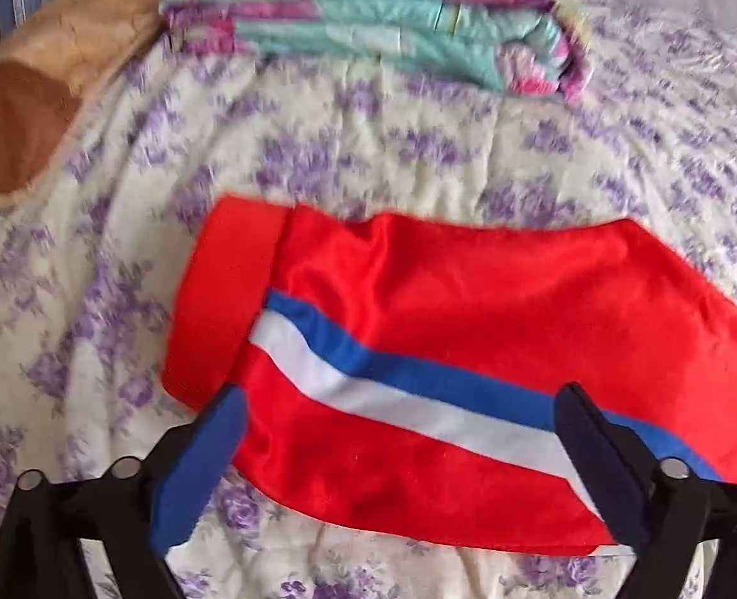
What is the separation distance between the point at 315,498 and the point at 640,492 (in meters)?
0.118

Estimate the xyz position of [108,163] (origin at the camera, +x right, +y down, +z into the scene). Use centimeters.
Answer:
(-19.7, -9.8, 23.3)

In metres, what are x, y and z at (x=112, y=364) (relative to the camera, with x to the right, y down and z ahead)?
(-0.135, 0.036, 0.171)

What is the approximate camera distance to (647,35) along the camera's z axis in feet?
1.403

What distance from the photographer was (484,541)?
0.136 metres

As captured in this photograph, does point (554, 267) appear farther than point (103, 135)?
No

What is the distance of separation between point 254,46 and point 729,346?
1.615 ft

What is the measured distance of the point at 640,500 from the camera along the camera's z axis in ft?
0.193

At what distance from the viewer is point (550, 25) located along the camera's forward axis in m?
0.246

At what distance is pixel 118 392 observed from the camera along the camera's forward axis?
16.5 cm

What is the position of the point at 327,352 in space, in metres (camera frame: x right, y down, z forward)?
(-0.018, 0.024, 0.174)

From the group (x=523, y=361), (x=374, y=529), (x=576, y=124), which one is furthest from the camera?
(x=576, y=124)

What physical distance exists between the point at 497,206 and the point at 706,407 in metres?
0.195

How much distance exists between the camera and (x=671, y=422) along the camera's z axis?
161mm

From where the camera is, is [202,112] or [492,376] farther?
[202,112]

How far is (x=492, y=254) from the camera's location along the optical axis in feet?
0.647

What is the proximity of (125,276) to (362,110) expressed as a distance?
21.0cm

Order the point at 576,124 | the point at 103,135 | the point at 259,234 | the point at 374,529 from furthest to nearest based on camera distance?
the point at 576,124 → the point at 103,135 → the point at 259,234 → the point at 374,529

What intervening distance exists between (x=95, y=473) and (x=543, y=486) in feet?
0.683

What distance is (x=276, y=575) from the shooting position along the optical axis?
13.3 cm

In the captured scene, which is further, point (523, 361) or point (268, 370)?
point (523, 361)

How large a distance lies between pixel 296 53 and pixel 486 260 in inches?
11.25

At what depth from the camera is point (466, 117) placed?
28.7cm
